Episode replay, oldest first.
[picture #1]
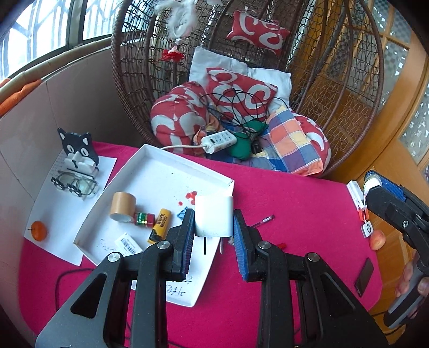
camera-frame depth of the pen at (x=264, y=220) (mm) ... 387
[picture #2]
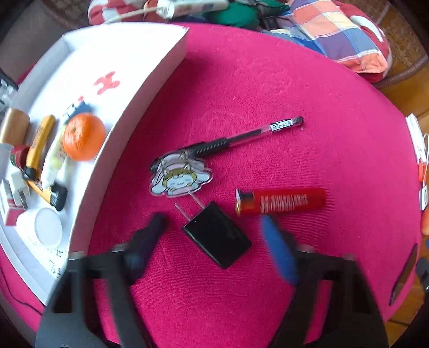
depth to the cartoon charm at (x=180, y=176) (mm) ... 107
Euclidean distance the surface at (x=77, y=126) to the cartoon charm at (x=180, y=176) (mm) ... 95
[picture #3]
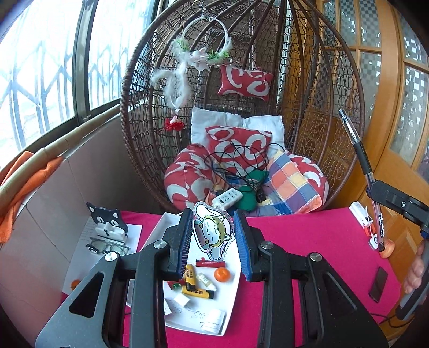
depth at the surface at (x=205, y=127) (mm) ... 861
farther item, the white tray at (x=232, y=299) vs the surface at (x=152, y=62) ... surface at (x=152, y=62)
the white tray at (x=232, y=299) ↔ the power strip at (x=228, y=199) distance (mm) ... 354
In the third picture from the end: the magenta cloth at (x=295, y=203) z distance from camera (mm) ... 456
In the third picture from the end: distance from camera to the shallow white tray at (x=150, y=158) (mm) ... 423
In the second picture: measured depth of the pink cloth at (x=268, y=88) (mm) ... 150
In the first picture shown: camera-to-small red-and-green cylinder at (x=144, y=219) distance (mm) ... 296
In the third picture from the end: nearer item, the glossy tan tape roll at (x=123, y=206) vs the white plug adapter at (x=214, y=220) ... white plug adapter
